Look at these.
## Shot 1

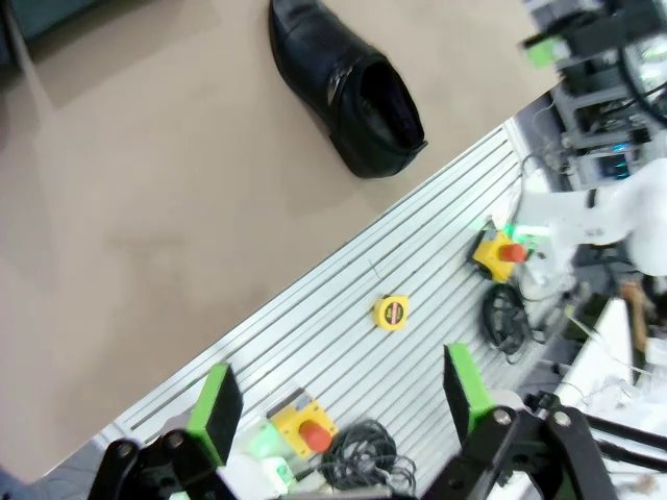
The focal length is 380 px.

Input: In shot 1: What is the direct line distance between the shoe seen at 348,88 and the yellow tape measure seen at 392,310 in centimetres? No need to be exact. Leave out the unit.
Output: 39
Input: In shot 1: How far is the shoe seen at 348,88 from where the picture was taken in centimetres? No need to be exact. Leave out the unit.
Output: 37
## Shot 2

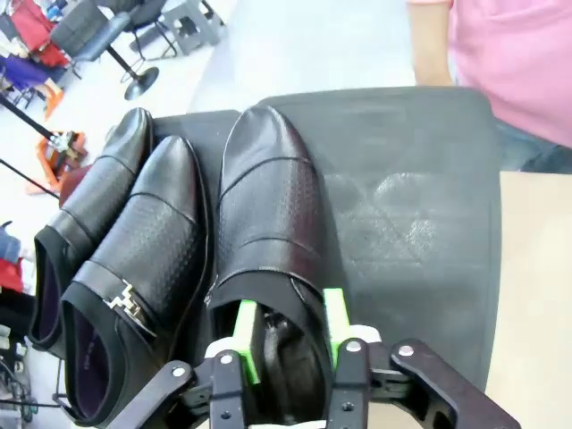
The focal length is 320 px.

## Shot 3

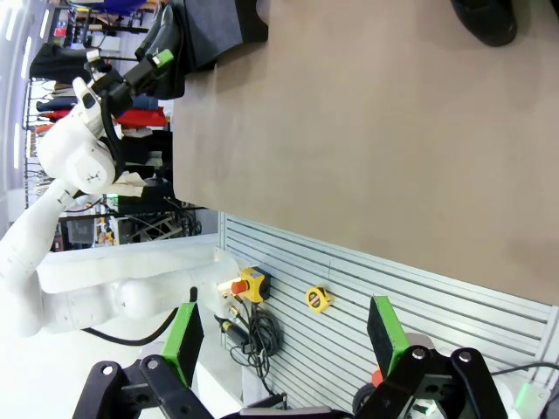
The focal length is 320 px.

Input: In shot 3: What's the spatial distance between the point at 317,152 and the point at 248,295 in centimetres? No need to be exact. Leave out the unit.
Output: 51
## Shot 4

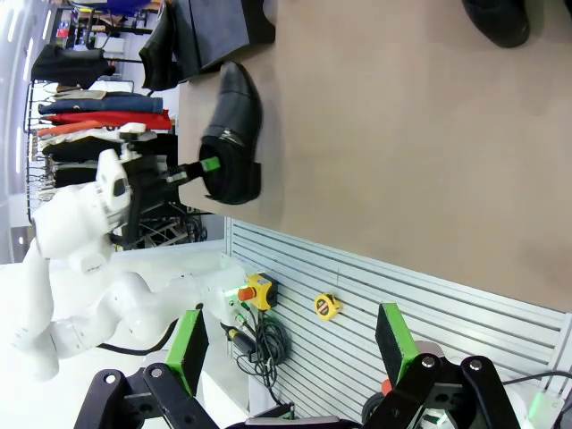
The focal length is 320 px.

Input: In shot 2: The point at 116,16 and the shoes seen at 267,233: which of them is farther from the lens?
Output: point at 116,16
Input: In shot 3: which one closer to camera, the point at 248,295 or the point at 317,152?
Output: point at 317,152
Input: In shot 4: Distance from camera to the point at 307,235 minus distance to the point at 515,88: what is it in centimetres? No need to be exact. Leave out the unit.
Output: 30
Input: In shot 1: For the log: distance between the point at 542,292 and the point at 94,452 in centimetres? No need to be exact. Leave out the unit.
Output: 155
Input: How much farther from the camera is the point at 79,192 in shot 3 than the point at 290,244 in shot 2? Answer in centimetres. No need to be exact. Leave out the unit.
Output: 45
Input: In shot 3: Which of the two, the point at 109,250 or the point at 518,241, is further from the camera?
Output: point at 109,250
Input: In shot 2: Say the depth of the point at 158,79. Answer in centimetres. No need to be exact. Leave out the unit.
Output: 225
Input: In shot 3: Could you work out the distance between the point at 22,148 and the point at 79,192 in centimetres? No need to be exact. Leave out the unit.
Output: 518
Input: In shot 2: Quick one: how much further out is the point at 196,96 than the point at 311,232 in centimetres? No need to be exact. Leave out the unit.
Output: 179
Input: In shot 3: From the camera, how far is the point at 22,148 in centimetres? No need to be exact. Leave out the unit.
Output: 396
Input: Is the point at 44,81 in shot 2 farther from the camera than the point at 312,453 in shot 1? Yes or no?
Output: Yes.
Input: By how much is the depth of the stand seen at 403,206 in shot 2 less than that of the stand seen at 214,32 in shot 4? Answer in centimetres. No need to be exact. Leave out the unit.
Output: 40
